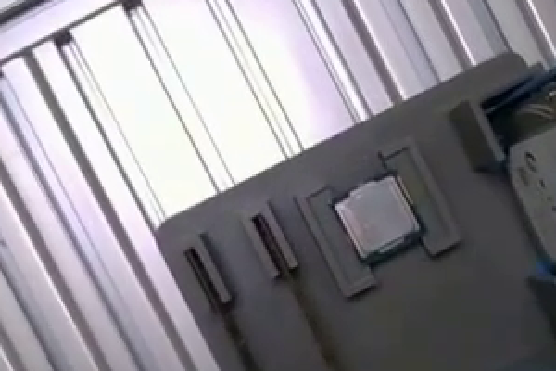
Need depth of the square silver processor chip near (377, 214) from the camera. 36 centimetres
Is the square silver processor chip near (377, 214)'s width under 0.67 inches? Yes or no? No
